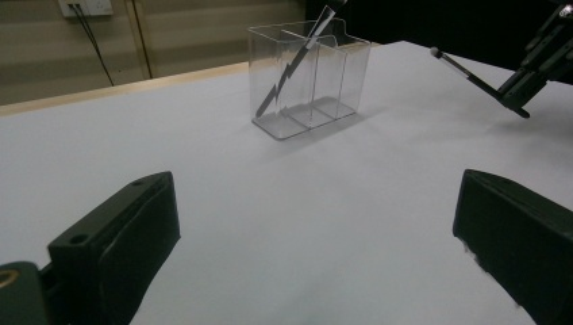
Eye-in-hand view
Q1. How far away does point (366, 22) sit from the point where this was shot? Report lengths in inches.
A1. 54.8 in or so.

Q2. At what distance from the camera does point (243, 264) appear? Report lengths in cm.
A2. 18.8 cm.

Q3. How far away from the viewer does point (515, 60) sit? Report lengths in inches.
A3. About 37.6 in from the camera.

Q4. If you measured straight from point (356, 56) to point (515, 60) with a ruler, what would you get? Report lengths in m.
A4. approx 0.956 m

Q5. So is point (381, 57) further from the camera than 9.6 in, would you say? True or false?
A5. True.

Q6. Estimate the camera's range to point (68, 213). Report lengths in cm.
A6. 21.7 cm.

